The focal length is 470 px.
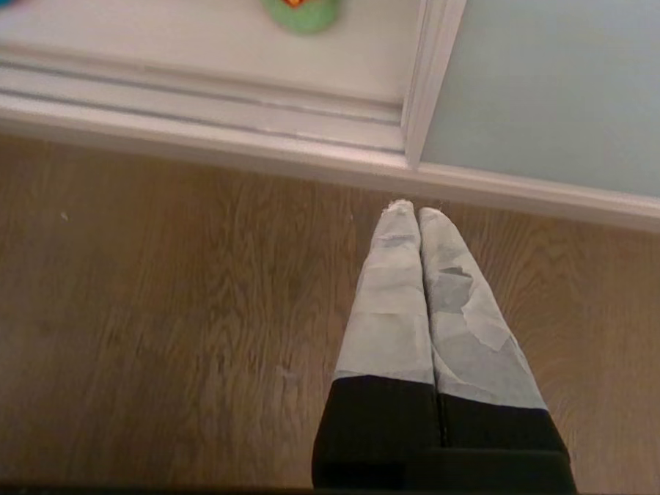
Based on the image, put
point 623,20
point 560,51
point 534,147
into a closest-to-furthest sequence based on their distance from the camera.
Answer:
point 623,20, point 560,51, point 534,147

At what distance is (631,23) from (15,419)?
0.79 metres

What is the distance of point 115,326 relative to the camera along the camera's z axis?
657mm

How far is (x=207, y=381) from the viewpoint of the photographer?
0.63m

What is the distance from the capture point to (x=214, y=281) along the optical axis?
0.67 meters

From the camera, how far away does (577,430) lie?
59.6 cm

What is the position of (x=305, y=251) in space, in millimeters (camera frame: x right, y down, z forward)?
(-33, 6, 668)

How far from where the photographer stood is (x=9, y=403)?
640 millimetres

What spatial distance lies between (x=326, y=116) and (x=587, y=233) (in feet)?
1.33

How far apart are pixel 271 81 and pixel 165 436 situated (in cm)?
48.2

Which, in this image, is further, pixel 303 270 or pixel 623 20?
pixel 303 270

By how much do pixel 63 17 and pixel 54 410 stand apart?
0.53 metres

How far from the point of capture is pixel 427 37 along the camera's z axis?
1.243 ft

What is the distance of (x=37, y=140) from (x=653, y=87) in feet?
2.56

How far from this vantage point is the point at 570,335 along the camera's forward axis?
625 mm

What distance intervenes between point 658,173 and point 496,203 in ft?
0.67

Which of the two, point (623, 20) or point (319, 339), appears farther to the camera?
point (319, 339)

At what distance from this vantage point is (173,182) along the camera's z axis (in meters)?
0.70

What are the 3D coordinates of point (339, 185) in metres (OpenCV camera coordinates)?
(0.014, -0.089, 0.686)

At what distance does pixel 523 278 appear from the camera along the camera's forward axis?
645 mm

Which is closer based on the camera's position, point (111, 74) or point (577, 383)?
point (577, 383)

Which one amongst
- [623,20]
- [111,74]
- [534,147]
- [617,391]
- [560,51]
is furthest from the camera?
[111,74]

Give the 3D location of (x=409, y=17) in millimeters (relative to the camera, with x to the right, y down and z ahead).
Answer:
(111, -318, 648)
